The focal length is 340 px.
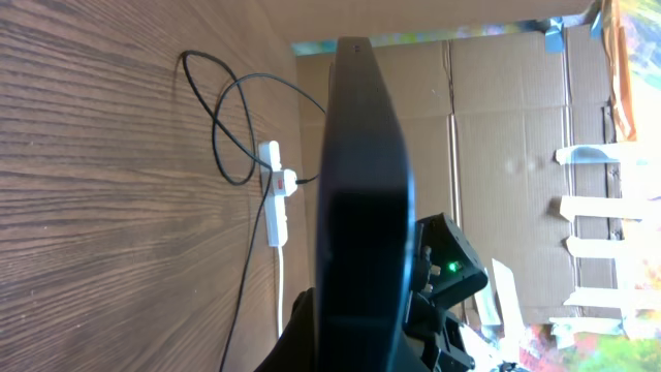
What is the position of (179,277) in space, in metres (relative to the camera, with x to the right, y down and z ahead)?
(-0.166, 0.099, 0.365)

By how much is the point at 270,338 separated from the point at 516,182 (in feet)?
2.464

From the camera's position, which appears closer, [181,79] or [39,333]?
[39,333]

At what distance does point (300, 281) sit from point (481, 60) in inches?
30.52

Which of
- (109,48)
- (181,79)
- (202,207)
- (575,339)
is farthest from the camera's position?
(575,339)

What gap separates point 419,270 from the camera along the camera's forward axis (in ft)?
0.902

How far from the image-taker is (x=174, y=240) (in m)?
0.359

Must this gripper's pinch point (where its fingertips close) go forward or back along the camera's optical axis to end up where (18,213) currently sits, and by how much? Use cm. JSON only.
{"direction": "forward", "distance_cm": 11.0}

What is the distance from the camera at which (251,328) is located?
54.6 cm

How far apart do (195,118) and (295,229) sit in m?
0.492

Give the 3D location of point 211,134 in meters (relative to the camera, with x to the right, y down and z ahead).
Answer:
(-0.164, -0.070, 0.456)

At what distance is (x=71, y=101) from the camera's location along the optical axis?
247 mm

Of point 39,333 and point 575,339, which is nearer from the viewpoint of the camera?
point 39,333

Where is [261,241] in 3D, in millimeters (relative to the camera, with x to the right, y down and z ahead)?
(-128, 101, 617)

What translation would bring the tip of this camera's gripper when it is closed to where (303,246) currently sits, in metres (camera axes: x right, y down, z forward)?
(-0.077, 0.131, 0.831)

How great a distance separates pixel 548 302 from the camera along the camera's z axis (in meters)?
0.921

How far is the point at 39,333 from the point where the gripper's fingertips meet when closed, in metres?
0.229

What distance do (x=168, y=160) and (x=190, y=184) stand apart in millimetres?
48

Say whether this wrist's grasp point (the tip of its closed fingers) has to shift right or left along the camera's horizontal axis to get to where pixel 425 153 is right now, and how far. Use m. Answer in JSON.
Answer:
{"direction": "right", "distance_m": 0.266}

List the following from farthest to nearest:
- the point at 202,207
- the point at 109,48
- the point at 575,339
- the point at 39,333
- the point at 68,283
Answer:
the point at 575,339
the point at 202,207
the point at 109,48
the point at 68,283
the point at 39,333

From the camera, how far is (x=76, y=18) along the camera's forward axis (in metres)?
0.256

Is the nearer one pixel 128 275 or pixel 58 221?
pixel 58 221

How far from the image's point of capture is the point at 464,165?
93.7cm

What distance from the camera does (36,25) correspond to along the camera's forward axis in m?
0.225

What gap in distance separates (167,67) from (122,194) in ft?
0.517

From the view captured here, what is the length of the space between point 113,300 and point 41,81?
173mm

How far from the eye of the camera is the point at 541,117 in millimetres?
902
